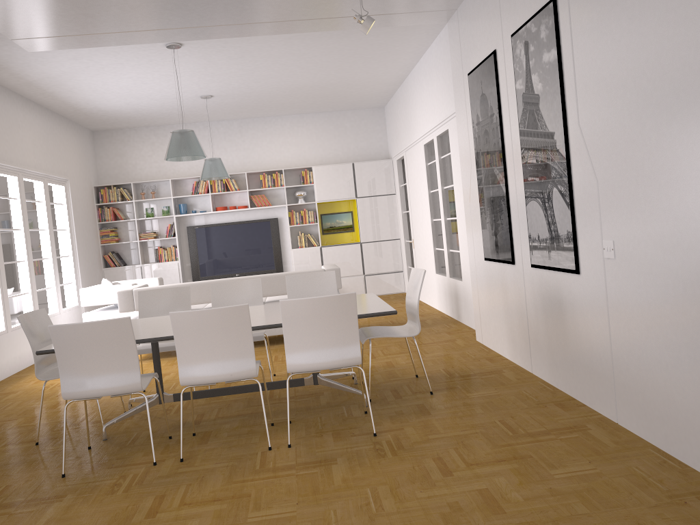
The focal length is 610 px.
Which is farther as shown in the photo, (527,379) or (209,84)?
(209,84)

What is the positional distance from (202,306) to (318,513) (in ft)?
16.3

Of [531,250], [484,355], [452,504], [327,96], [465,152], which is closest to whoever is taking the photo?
[452,504]

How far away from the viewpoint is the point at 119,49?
663cm

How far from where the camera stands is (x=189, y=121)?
1095 cm

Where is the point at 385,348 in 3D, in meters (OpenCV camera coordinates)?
(0.38, 1.05, 6.46)

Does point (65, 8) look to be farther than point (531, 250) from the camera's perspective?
Yes

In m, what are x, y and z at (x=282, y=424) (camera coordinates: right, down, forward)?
(-0.47, 1.22, 4.24)

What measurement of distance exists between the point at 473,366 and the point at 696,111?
3.16 meters

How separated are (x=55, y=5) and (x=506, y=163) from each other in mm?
3863

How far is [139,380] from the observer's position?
3.70 meters

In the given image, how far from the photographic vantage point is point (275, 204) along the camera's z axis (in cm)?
1125

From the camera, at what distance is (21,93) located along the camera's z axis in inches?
316

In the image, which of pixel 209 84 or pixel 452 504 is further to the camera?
pixel 209 84

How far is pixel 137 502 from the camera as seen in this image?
10.5 feet

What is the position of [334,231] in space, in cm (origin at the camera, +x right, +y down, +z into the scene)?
(-29, -35, 1137)

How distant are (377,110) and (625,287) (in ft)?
28.3

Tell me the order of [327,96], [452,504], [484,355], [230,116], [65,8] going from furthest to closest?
1. [230,116]
2. [327,96]
3. [484,355]
4. [65,8]
5. [452,504]

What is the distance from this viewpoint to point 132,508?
3.12 m

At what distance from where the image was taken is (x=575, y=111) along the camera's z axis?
374 centimetres

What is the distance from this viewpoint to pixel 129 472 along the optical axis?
3.62 metres

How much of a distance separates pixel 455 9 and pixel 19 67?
16.1ft

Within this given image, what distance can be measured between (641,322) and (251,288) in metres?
3.48
